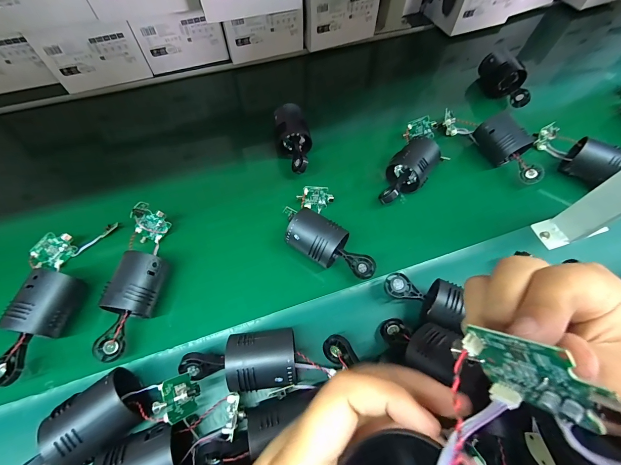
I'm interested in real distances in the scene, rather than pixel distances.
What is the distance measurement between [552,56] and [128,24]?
95.4cm

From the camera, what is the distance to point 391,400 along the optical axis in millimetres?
115

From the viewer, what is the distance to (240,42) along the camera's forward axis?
0.535m

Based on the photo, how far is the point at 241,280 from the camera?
76.5cm

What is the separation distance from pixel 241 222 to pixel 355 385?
0.688m

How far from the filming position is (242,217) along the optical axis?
767 millimetres

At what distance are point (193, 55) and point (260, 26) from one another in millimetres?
137

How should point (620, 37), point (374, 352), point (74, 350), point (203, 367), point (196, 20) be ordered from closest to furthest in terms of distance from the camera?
point (203, 367), point (374, 352), point (74, 350), point (196, 20), point (620, 37)

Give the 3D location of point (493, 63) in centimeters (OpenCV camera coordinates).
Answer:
(32.7, -30.1, 51.6)

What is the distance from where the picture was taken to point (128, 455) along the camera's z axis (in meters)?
0.236

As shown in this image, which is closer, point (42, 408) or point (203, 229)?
point (42, 408)

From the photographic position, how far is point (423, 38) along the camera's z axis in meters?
0.684

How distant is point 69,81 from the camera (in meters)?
0.501

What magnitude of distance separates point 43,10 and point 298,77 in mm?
422

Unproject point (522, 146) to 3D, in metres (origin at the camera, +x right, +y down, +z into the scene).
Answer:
(0.311, -0.127, 0.424)

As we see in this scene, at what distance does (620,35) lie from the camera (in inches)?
32.36

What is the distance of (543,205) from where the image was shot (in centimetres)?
50.6

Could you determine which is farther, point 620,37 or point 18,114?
point 620,37

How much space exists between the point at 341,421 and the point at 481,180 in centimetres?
55.3

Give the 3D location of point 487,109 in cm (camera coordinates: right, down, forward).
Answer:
(33.7, -23.4, 55.1)

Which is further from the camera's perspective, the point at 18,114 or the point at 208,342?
the point at 18,114

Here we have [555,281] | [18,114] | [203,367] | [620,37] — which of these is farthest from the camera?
[620,37]

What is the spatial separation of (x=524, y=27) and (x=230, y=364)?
0.965 meters
